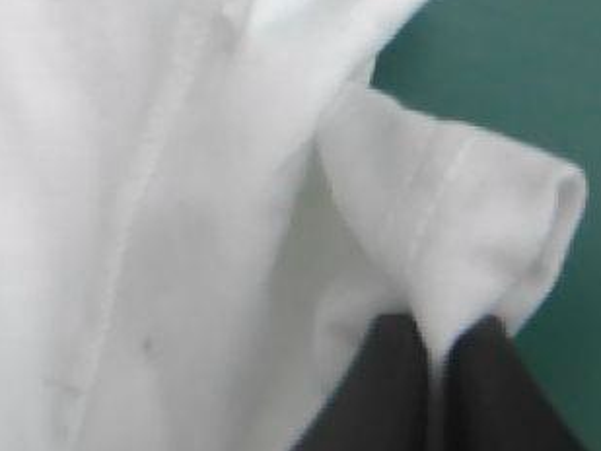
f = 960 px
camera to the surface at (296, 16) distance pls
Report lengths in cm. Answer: 17.4 cm
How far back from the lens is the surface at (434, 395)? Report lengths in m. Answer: 0.112 m
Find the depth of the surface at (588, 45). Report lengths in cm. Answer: 18.5 cm
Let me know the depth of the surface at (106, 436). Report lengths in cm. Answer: 19.5 cm
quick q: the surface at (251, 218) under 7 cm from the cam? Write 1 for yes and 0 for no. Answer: 0
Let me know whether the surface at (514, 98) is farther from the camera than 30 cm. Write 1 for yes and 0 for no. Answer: 0
